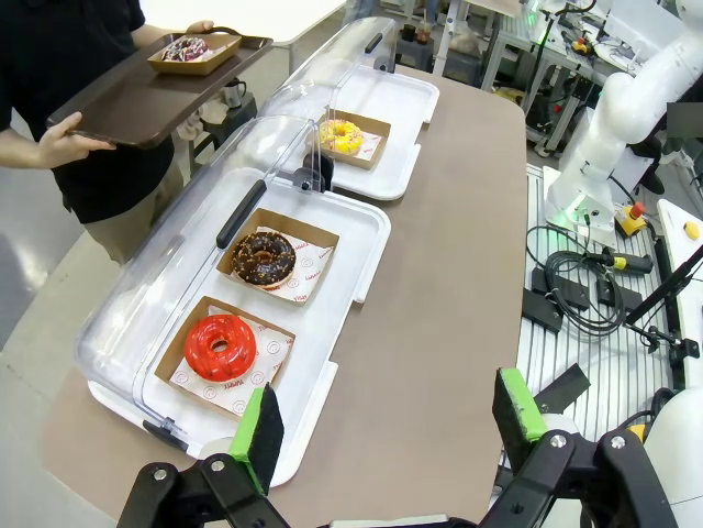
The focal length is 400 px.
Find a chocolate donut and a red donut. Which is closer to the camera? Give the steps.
Chocolate donut: pixel (265, 257), depth ~ 57.0 cm
Red donut: pixel (213, 332), depth ~ 48.5 cm
Depths: 48.5 < 57.0
Answer: red donut
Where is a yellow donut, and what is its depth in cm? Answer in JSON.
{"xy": [341, 136], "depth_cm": 74.7}
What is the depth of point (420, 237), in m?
0.664
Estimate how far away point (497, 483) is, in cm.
55.0
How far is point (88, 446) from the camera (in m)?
0.408
